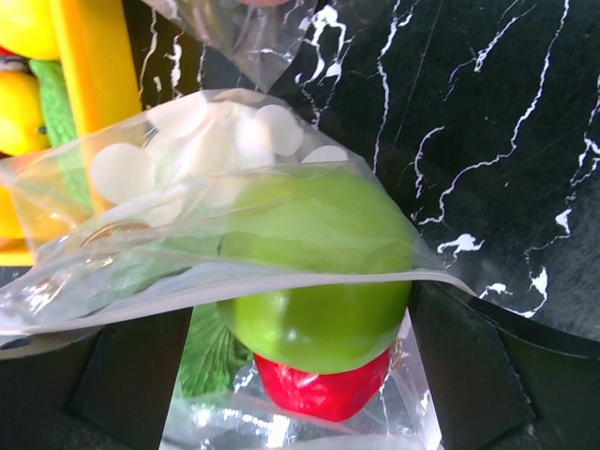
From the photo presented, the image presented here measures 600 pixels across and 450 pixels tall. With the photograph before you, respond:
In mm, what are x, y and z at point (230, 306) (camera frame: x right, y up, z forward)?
(-27, -28, 134)

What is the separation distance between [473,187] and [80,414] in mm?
192

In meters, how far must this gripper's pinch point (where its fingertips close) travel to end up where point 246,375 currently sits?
0.18

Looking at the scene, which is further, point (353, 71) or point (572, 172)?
point (353, 71)

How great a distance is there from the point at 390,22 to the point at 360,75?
3.1 cm

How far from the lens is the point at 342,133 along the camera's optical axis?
0.22 meters

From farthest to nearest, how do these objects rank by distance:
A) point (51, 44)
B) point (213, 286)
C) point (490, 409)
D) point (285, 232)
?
point (51, 44), point (285, 232), point (213, 286), point (490, 409)

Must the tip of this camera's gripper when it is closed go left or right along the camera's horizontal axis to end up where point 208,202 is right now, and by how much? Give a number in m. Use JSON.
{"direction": "left", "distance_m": 0.038}

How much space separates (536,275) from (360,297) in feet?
0.40

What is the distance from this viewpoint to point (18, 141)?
29.0cm

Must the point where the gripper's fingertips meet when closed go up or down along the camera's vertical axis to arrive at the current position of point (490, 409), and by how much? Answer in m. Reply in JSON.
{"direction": "down", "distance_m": 0.022}

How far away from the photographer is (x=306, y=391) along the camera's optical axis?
6.38 inches

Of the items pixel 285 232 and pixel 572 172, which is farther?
pixel 572 172

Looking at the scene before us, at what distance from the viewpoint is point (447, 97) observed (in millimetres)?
192

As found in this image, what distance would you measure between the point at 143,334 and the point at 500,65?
0.20 m

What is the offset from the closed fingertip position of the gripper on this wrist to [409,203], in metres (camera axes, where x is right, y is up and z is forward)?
(0.063, 0.034, 0.063)

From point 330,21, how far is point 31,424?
0.23 metres

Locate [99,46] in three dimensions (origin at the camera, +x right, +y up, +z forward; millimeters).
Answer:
(-142, 127, 253)

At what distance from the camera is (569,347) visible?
0.228 feet

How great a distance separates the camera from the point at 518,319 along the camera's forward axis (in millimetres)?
91

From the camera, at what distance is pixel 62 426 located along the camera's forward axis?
68 millimetres

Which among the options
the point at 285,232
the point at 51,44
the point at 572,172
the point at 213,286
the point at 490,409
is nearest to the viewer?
the point at 490,409

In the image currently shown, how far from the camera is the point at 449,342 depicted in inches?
4.18

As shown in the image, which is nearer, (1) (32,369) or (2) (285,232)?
(1) (32,369)

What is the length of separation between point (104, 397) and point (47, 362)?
0.075 ft

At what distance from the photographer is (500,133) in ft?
0.61

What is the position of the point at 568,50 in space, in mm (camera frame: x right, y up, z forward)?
(121, 82, 166)
